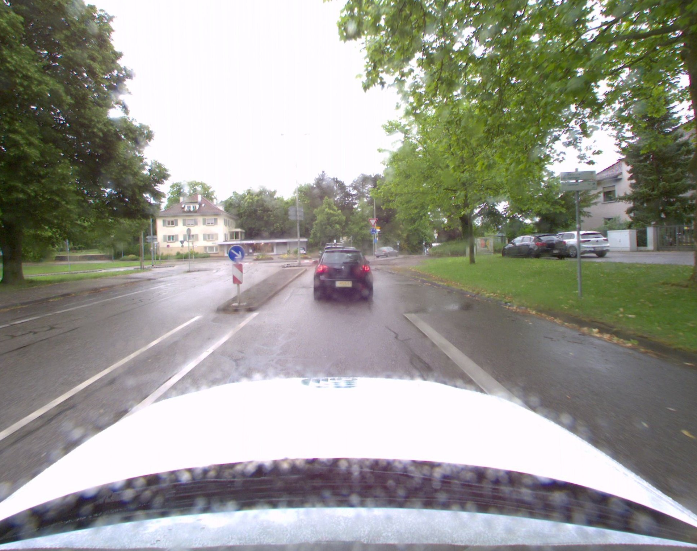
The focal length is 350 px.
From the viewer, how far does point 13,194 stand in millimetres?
12673

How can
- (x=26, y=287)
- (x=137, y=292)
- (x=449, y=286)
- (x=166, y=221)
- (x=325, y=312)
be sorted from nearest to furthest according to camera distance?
(x=325, y=312), (x=449, y=286), (x=137, y=292), (x=26, y=287), (x=166, y=221)

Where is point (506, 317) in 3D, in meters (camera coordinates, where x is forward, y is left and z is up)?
(7.70, -3.25, -0.83)

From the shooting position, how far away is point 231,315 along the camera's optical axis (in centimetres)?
809

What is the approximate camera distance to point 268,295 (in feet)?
33.7

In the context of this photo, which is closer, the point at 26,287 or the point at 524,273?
the point at 524,273

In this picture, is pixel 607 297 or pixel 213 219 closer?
pixel 607 297

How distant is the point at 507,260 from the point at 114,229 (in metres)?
24.1

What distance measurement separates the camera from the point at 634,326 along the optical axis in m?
6.13

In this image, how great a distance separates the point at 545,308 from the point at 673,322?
222 centimetres

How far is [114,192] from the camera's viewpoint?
2074 cm

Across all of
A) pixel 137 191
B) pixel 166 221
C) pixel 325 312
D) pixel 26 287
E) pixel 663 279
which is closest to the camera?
pixel 325 312

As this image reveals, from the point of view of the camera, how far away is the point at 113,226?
23177mm

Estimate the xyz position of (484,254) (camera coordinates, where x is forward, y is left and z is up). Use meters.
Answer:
(24.78, -9.21, 1.49)

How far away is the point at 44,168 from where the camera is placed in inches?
539

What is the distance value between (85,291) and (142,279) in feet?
18.5

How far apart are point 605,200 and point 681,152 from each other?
11.6m

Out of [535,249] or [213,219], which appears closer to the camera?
[535,249]

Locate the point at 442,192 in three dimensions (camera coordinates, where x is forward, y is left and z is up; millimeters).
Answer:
(18835, -4938, 4384)

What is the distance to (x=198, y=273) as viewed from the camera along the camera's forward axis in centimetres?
2568

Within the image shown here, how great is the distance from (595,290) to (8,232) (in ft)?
79.4

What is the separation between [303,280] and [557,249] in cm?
1356

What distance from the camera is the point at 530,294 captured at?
9241 mm
